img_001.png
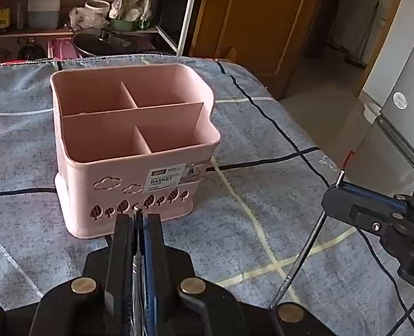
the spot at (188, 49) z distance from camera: 154.7cm
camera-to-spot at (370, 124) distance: 247.2cm
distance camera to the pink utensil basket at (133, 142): 29.7cm
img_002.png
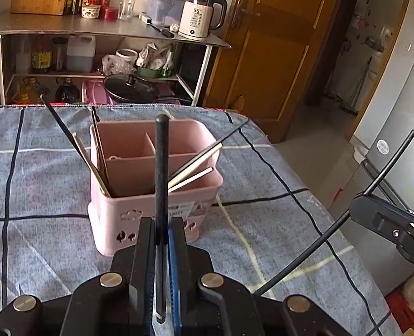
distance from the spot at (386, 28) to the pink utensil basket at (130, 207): 416.7cm
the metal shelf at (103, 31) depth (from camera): 106.6cm
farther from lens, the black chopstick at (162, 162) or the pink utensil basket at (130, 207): the pink utensil basket
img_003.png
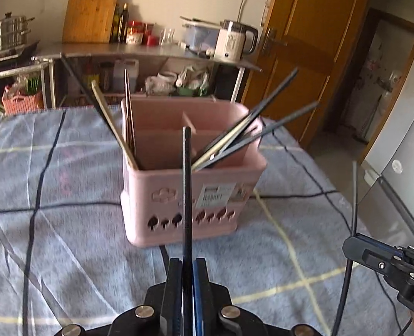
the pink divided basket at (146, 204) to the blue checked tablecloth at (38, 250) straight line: 14.5cm
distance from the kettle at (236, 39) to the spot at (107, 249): 121.3cm
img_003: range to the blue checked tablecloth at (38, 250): 20.9cm
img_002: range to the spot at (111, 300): 7.2cm
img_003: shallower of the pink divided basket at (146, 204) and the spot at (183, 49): the pink divided basket at (146, 204)
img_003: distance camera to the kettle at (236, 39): 112.4cm
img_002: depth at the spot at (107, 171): 29.5cm
